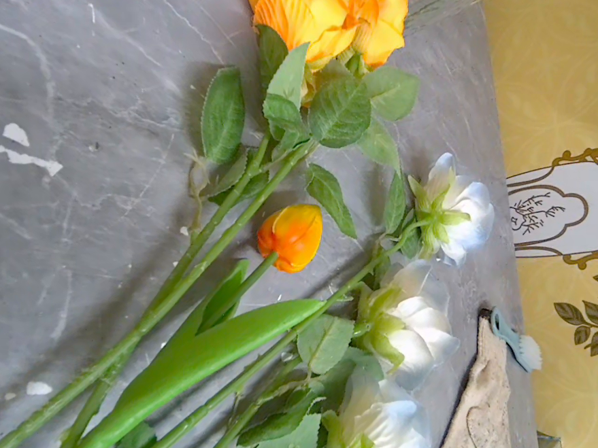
**Question:** To centre the cream-white bloom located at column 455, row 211, which direction would be productive to pan, right or left?
**Answer:** right

**Question:** Tapping the cream-white bloom on its right edge sends it which way, toward the centre or away from the centre of the image?
**Answer:** toward the centre

